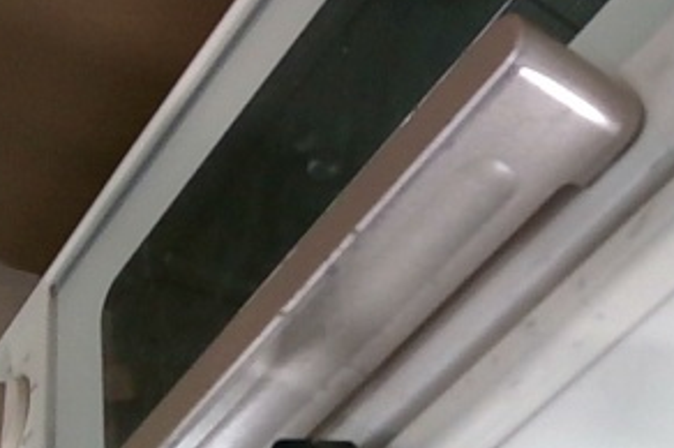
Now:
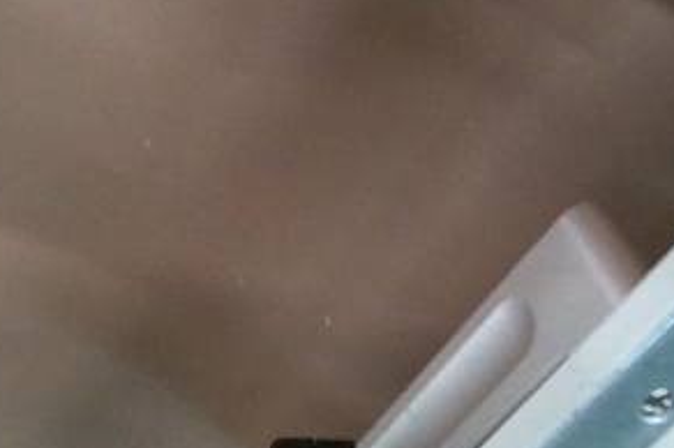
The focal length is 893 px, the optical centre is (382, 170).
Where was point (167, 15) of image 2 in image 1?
out of view
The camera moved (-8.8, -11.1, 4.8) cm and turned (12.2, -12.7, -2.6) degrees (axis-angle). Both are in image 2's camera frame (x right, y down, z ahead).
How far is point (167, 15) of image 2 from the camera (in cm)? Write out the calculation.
In image 1: out of view, so can't triangulate
Depth: about 18.2 cm
